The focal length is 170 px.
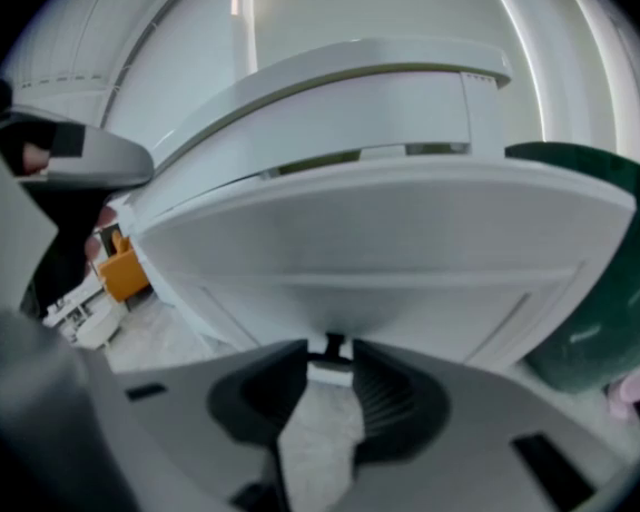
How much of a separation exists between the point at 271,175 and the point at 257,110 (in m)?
0.099

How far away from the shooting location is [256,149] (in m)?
0.219

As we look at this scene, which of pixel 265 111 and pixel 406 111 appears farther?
pixel 265 111

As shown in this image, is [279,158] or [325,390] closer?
[279,158]

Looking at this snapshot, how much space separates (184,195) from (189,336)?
0.895 metres

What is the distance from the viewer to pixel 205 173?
264 mm

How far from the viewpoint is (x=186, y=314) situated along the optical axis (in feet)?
1.877

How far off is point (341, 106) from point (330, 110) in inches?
0.58

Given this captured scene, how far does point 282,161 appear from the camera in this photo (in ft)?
0.710

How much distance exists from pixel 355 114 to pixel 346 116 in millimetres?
11

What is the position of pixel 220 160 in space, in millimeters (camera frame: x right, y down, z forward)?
(-170, -162, 244)

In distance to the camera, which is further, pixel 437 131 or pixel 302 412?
pixel 302 412

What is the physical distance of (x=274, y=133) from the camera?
0.201m

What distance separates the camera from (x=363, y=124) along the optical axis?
0.545ft

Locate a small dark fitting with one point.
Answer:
[332, 344]

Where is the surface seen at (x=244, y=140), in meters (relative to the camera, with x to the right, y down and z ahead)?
(-0.117, -0.176, 0.217)

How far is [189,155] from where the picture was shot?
257 millimetres

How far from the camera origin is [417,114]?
0.140 m
